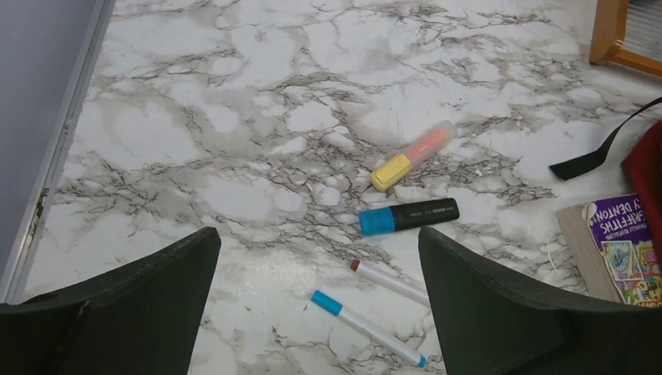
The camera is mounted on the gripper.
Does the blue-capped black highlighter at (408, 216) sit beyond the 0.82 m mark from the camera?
Nope
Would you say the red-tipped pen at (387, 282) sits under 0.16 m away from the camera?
Nope
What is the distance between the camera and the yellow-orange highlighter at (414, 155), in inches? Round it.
15
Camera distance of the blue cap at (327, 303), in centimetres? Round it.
33
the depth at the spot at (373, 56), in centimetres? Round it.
42
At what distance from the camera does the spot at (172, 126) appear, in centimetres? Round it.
38
